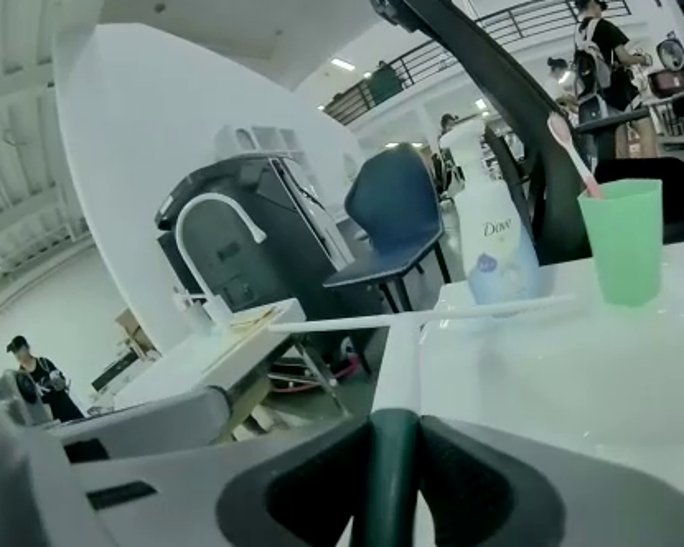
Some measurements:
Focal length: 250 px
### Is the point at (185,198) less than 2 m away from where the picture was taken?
yes

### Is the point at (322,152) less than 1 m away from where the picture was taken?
no

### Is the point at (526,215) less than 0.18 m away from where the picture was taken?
no

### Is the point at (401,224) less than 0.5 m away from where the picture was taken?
no

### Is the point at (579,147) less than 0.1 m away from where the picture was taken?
no

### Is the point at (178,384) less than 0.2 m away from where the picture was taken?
no

